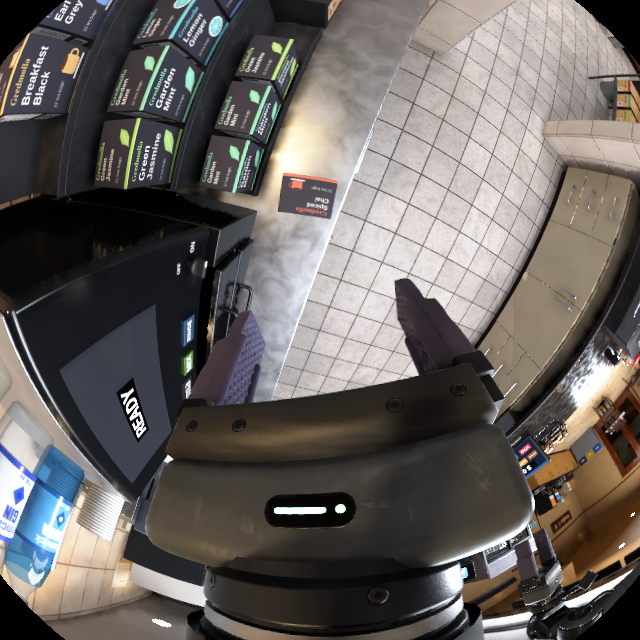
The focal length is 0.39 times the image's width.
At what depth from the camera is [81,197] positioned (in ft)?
0.809

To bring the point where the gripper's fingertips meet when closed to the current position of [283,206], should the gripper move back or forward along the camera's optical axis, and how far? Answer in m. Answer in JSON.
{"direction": "forward", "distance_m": 0.213}

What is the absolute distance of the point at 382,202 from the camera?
1266 millimetres

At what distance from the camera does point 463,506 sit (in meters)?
0.031

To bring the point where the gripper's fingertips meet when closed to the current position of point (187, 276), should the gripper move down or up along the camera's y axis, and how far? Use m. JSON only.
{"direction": "up", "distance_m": 0.050}

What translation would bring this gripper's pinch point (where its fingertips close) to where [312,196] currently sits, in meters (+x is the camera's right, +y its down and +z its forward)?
(-0.015, -0.192, 0.205)

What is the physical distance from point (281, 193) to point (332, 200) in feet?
0.270

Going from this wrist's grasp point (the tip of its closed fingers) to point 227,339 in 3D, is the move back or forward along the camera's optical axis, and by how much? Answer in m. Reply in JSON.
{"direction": "back", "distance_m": 0.029}

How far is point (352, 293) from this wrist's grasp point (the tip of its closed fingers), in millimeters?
1441

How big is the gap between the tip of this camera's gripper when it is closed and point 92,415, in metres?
0.253

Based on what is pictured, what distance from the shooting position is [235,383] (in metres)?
0.110

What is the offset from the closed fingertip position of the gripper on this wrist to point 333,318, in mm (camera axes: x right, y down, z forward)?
(88, -6, 1514)

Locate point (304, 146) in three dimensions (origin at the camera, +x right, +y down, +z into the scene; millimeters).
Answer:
(-30, -336, 396)

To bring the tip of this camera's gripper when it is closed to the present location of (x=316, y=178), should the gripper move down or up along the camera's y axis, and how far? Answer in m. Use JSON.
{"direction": "up", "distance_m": 0.218}

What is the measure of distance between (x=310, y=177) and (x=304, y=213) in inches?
2.38

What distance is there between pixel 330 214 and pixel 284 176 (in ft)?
0.319

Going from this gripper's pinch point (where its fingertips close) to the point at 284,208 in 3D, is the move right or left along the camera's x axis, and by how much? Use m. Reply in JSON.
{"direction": "left", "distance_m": 0.061}

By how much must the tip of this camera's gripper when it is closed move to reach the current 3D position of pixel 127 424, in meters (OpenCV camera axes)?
(-0.246, 0.135, 0.071)

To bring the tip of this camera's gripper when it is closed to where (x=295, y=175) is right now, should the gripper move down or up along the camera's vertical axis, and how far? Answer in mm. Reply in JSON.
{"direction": "up", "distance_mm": 223}

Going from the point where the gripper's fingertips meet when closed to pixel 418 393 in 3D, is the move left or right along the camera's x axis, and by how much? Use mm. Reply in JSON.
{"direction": "right", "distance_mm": 22}
